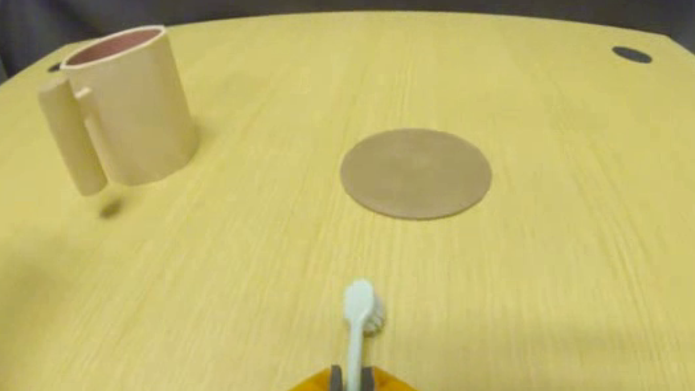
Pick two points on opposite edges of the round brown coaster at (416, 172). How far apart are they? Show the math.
Real size ≈ 9.8 cm
Opposite edges: (340, 174), (491, 174)
Size in the image = 491 - 340 = 151 px
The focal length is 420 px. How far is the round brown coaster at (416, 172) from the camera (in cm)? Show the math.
Depth = focal length * real size / size in the image = 420 * 9.8 / 151 = 27.3 cm
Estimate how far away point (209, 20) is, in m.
0.647
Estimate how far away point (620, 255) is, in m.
0.199
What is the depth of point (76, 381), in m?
0.151
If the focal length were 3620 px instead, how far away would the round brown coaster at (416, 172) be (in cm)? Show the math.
Depth = focal length * real size / size in the image = 3620 * 9.8 / 151 = 234.9 cm
